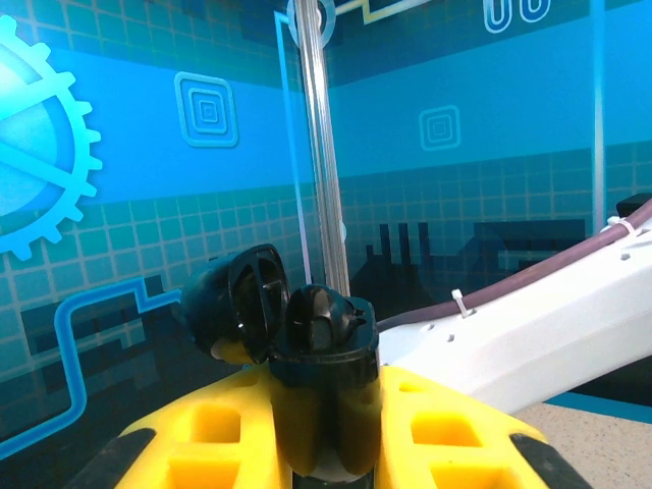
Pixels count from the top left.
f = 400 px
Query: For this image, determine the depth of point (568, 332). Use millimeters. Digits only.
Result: 187
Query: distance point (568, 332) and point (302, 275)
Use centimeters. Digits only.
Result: 67.1
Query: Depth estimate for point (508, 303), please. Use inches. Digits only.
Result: 8.1
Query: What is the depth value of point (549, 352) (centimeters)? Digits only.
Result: 18.8
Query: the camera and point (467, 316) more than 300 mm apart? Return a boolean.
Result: false
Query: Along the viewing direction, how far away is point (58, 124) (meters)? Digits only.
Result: 0.476
